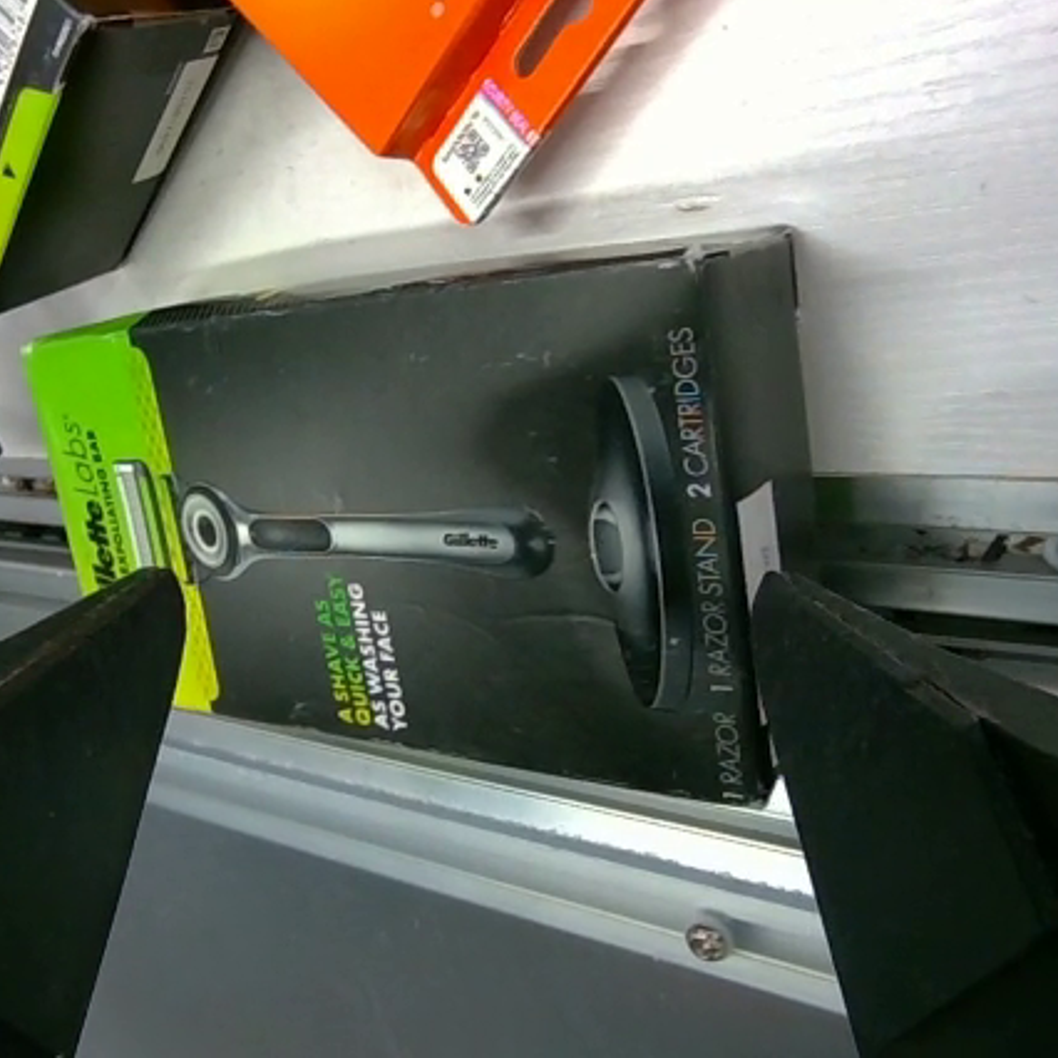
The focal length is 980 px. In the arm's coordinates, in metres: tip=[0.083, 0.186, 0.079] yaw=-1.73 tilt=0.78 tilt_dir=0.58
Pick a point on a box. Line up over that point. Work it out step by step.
Box: pixel (443, 510)
Going straight down, the gripper lands at: (547, 520)
Error right in the picture ≈ -0.022 m
Error up in the picture ≈ -0.003 m
Picture right, in the arm's axes = (cos(yaw), sin(yaw)) = (cos(-1.73), sin(-1.73)) = (-0.159, -0.987)
Picture up, in the arm's axes = (-sin(yaw), cos(yaw)) = (0.987, -0.159)
Move = error right × picture right + error up × picture up = -0.022 × (-0.159, -0.987) + (-0.003) × (0.987, -0.159) = (0.001, 0.022) m
Goal = tip + move = (0.083, 0.186) + (0.001, 0.022) = (0.084, 0.208) m
Distance to move = √(0.001² + 0.022²) = 0.022 m
Lined up to begin with (within 0.02 m)? 0.022 ≥ 0.02, so no
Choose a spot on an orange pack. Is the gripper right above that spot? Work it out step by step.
Orange pack: pixel (450, 1)
Going straight down, the gripper lands at: (547, 520)
Error right in the picture ≈ -0.043 m
Error up in the picture ≈ 0.090 m
Picture right, in the arm's axes = (cos(yaw), sin(yaw)) = (cos(-1.73), sin(-1.73)) = (-0.159, -0.987)
Picture up, in the arm's axes = (-sin(yaw), cos(yaw)) = (0.987, -0.159)
Move = error right × picture right + error up × picture up = -0.043 × (-0.159, -0.987) + 0.090 × (0.987, -0.159) = (0.096, 0.028) m
Goal = tip + move = (0.083, 0.186) + (0.096, 0.028) = (0.179, 0.214) m
Distance to move = √(0.096² + 0.028²) = 0.100 m
Lined up (within 0.02 m)? 0.100 ≥ 0.02, so no
